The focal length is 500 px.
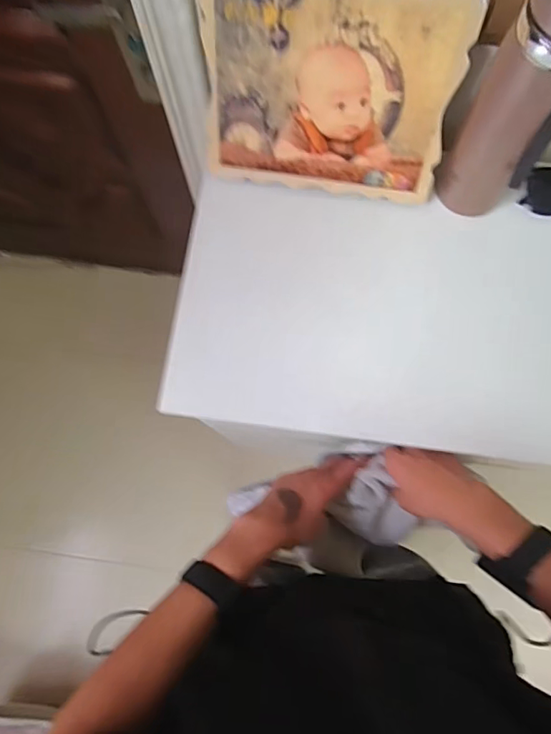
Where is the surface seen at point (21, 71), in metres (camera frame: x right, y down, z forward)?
(-0.523, -0.611, 1.044)

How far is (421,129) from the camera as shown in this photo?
21.25 inches

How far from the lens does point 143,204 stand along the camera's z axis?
1.302m

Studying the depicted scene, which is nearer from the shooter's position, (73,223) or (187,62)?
(187,62)

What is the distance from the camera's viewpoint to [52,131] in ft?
3.818

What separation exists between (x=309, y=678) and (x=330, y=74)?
1.848 ft

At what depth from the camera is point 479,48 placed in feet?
1.558

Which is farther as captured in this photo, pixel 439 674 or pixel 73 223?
pixel 73 223

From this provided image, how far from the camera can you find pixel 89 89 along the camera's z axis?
1011 mm

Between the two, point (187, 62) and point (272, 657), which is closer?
point (272, 657)

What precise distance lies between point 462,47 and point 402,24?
0.062m

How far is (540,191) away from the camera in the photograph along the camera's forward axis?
0.600 m

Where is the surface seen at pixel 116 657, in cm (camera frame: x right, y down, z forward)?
(-13.4, 24.7, 43.5)

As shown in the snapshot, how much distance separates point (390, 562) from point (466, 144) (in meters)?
0.650

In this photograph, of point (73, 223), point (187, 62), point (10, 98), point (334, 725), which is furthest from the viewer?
point (73, 223)

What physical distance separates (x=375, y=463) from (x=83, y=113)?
962mm

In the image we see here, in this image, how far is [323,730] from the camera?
1.255ft

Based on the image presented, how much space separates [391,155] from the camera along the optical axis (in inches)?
22.32

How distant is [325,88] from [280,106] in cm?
5.3

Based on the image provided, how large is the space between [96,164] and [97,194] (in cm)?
10.0

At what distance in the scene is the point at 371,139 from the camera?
558 millimetres

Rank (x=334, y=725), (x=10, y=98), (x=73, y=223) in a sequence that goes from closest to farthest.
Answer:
(x=334, y=725), (x=10, y=98), (x=73, y=223)

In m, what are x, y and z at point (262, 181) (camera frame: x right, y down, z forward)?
(-0.015, -0.231, 0.621)
